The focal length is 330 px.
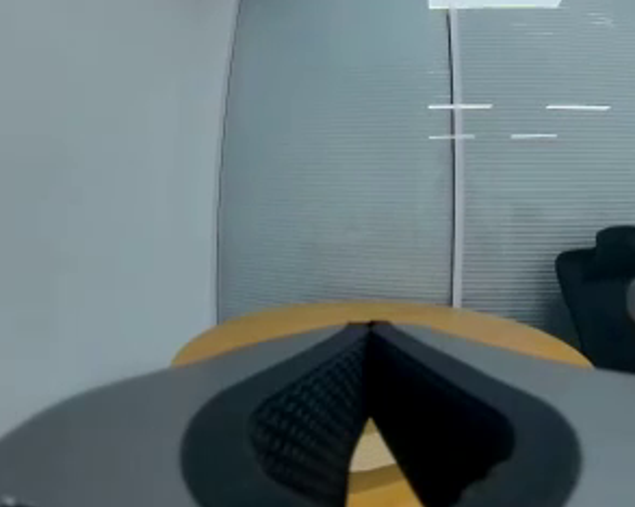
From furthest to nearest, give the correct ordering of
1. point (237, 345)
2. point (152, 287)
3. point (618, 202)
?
point (152, 287), point (618, 202), point (237, 345)

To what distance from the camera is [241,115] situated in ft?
4.433

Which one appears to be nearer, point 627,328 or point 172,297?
point 627,328

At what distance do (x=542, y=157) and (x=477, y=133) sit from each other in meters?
0.275

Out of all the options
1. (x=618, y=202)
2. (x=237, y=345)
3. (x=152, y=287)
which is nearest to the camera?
(x=237, y=345)

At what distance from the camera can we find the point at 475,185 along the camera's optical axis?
1122 millimetres

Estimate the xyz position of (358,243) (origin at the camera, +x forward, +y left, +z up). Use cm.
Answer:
(128.0, -15.9, 3.5)

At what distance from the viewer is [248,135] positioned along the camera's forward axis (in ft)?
4.442

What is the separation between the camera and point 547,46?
3.068 ft

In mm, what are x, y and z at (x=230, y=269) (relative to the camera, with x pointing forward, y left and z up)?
(1457, 378, -77)

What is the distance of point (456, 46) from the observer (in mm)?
1049

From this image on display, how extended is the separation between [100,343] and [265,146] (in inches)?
39.27

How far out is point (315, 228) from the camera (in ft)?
4.337

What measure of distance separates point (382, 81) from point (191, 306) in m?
1.286

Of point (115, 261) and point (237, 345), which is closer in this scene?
point (237, 345)

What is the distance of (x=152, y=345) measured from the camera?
137.0cm

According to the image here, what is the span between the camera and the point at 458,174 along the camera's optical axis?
1.130 m

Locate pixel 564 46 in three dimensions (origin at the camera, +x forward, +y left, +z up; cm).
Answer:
(91.1, -100.0, 79.6)

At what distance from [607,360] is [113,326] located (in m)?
1.699

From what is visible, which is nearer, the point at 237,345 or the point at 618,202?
the point at 237,345

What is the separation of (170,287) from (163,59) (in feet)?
3.289

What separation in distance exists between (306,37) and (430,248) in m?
1.043

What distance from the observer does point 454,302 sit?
119.0 cm
